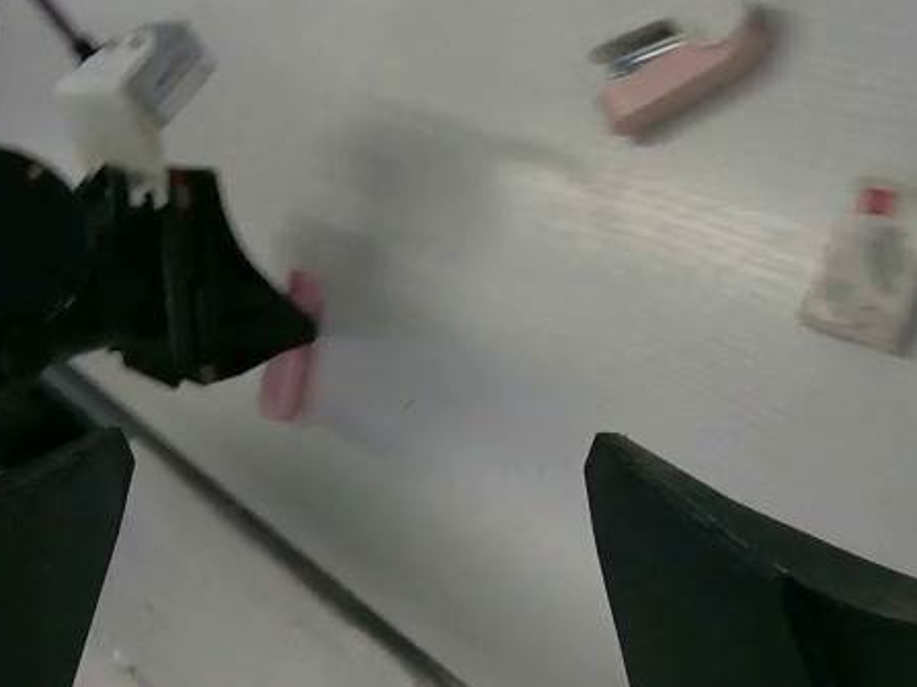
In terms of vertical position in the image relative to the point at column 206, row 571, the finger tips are further up.
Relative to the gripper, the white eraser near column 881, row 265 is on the right.
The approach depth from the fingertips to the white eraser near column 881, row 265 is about 11.3 cm.
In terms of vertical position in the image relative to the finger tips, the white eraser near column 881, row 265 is further up.
